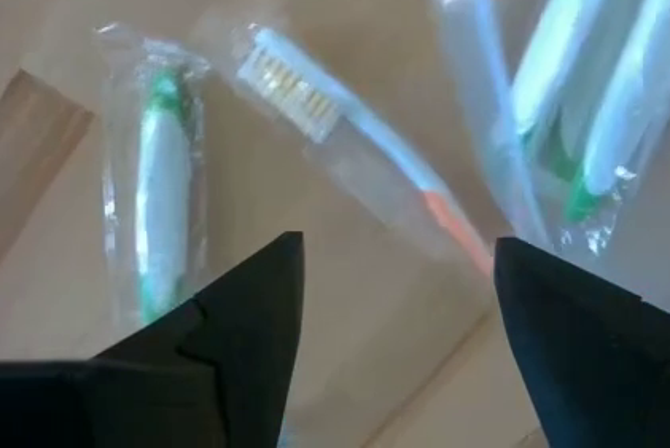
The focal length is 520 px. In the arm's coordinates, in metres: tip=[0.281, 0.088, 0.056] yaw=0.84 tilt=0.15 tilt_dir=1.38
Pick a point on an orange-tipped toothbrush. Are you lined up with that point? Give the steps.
Orange-tipped toothbrush: at (350, 153)
Where the gripper would land: (368, 185)
Offset right in the picture ≈ -0.005 m
Offset up in the picture ≈ 0.010 m
Picture right, in the arm's axes = (cos(yaw), sin(yaw)) = (cos(0.84), sin(0.84)) = (0.667, 0.745)
Picture up, in the arm's axes = (-sin(yaw), cos(yaw)) = (-0.745, 0.667)
Move = offset right * picture right + offset up * picture up = -0.005 * (0.667, 0.745) + 0.010 * (-0.745, 0.667) = (-0.011, 0.003) m
New position = tip + move = (0.281, 0.088) + (-0.011, 0.003) = (0.270, 0.091) m
Distance to move = sqrt((-0.011)^2 + 0.003^2) = 0.011 m
Lined up (within 0.02 m)? 0.011 < 0.02, so yes
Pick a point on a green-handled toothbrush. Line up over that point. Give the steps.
Green-handled toothbrush: at (164, 193)
Where the gripper would land: (368, 185)
Offset right in the picture ≈ -0.059 m
Offset up in the picture ≈ 0.001 m
Picture right, in the arm's axes = (cos(yaw), sin(yaw)) = (cos(0.84), sin(0.84)) = (0.667, 0.745)
Picture up, in the arm's axes = (-sin(yaw), cos(yaw)) = (-0.745, 0.667)
Move = offset right * picture right + offset up * picture up = -0.059 * (0.667, 0.745) + 0.001 * (-0.745, 0.667) = (-0.040, -0.043) m
New position = tip + move = (0.281, 0.088) + (-0.040, -0.043) = (0.241, 0.045) m
Distance to move = sqrt((-0.040)^2 + (-0.043)^2) = 0.059 m
Lined up before the move (within 0.02 m)? 0.059 >= 0.02, so no
